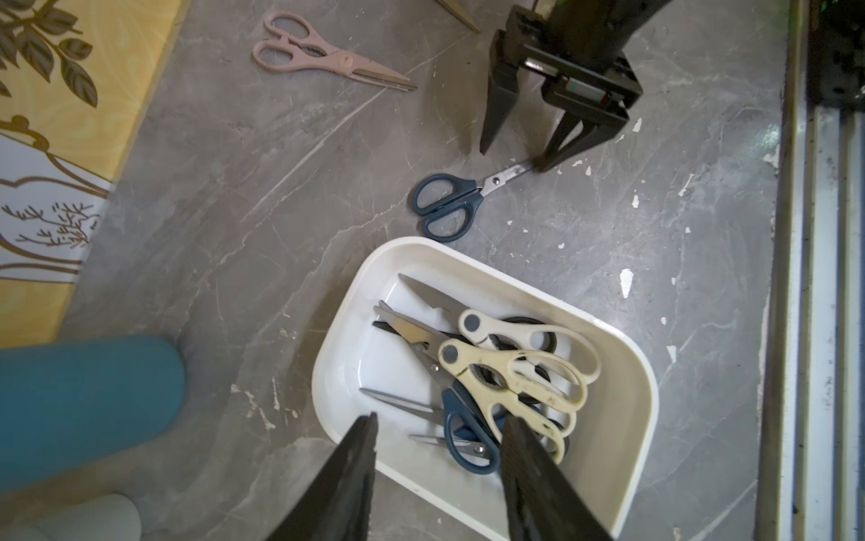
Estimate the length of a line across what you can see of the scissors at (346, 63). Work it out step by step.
Physical size ≈ 19.0 cm
Endpoints: (270, 38), (417, 87)
Size in pixels = √((417 − 270)² + (87 − 38)²) = 155 px
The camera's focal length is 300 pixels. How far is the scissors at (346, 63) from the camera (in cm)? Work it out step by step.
Depth = focal length × physical size ÷ size in pixels = 300 × 19.0 ÷ 155 = 36.8 cm
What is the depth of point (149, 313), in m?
0.324
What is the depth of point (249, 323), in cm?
31.3
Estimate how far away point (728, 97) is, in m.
0.315
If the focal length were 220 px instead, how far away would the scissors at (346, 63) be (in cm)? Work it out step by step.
Depth = focal length × physical size ÷ size in pixels = 220 × 19.0 ÷ 155 = 27.0 cm
